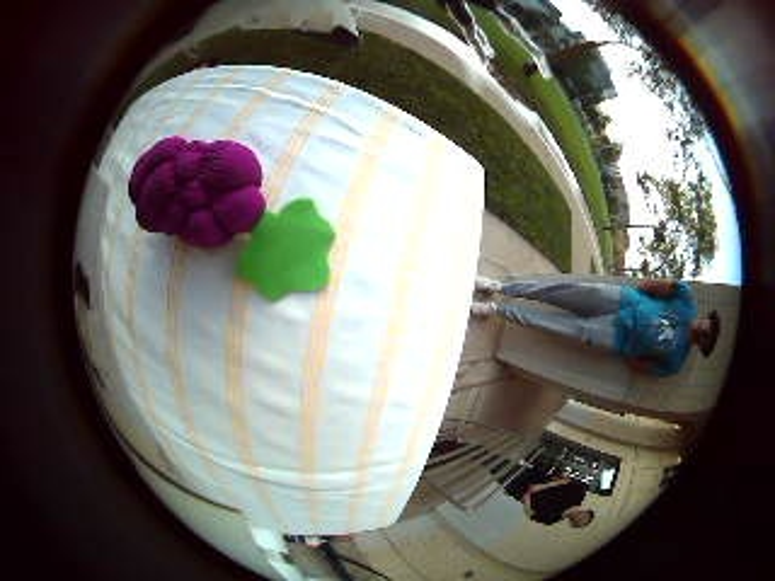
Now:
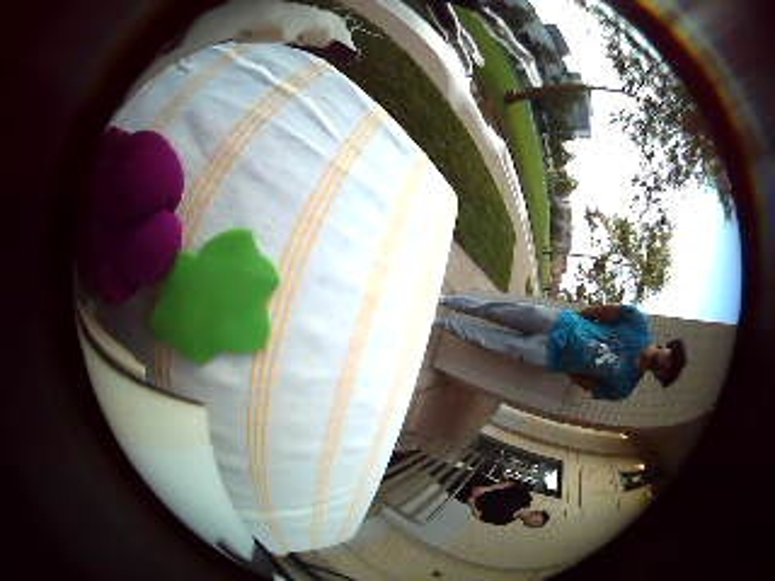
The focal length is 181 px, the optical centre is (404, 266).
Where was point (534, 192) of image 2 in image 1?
[581, 163]
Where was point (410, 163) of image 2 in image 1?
[429, 144]
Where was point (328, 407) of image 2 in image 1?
[377, 351]
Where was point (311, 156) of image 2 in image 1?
[348, 151]
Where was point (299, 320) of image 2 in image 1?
[351, 270]
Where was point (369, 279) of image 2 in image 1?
[407, 237]
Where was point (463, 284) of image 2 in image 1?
[521, 269]
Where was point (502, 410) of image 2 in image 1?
[569, 405]
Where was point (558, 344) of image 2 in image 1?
[625, 324]
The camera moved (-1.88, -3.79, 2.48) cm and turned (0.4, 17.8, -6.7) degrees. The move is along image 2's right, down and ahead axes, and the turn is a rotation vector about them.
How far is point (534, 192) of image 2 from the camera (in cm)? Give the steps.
Same point in image 1: (581, 163)
Lens distortion: too large to triangulate
Depth by eye ≈ 407.6 cm
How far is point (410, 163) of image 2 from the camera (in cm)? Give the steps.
Same point in image 1: (429, 144)
Lens distortion: too large to triangulate
Depth by eye ≈ 16.0 cm
